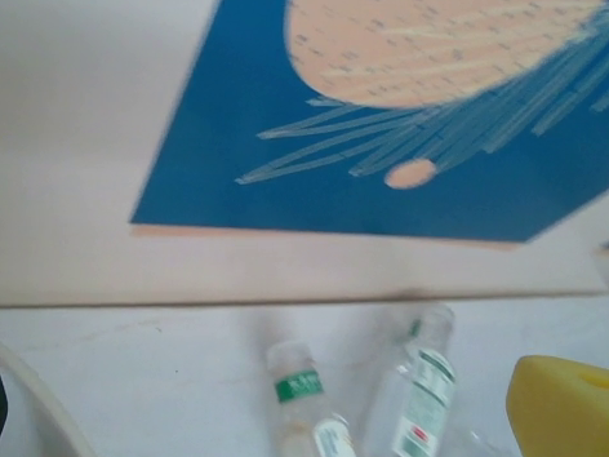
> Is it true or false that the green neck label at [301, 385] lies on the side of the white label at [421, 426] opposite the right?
true
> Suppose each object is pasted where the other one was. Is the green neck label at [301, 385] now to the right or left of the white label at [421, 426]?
right
